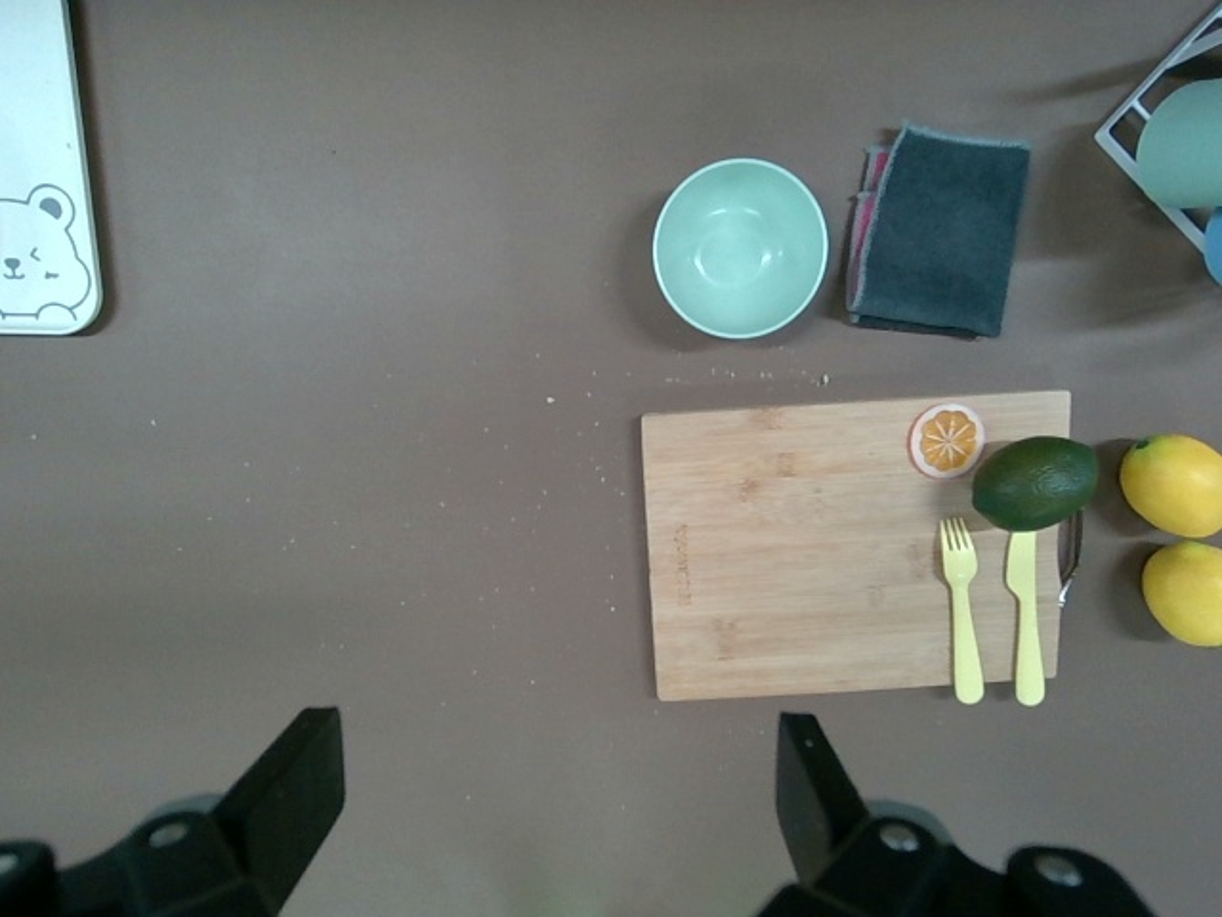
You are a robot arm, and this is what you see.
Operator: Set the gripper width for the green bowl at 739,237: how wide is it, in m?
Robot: 0.120 meters
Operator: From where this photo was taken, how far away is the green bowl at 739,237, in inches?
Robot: 21.4 inches
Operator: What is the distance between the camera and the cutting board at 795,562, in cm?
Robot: 58.5 centimeters
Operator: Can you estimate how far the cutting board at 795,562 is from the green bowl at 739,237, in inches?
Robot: 10.0 inches
